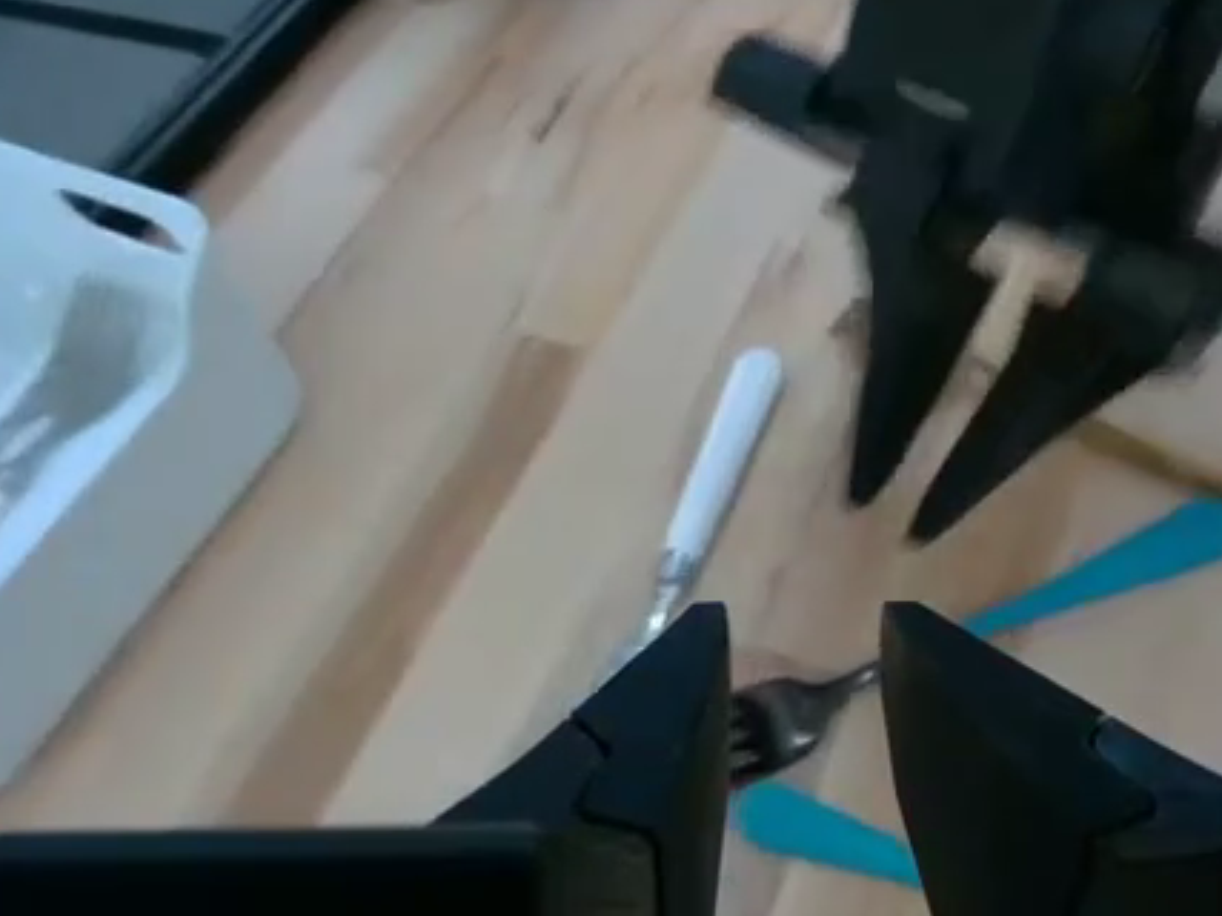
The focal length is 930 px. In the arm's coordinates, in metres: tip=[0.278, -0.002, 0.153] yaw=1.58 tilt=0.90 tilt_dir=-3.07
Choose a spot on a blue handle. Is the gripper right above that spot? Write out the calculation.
Blue handle: at (831, 837)
Where the gripper would land: (811, 870)
Error right in the picture: about 0.006 m
Error up in the picture: about 0.008 m
Picture right, in the arm's axes = (cos(yaw), sin(yaw)) = (cos(1.58), sin(1.58)) = (-0.009, 1.000)
Picture up, in the arm's axes = (-sin(yaw), cos(yaw)) = (-1.000, -0.009)
Move = error right * picture right + error up * picture up = 0.006 * (-0.009, 1.000) + 0.008 * (-1.000, -0.009) = (-0.008, 0.006) m
Goal = tip + move = (0.278, -0.002) + (-0.008, 0.006) = (0.270, 0.004) m
Distance to move = sqrt((-0.008)^2 + 0.006^2) = 0.010 m
Lined up (within 0.02 m)? 0.010 < 0.02, so yes
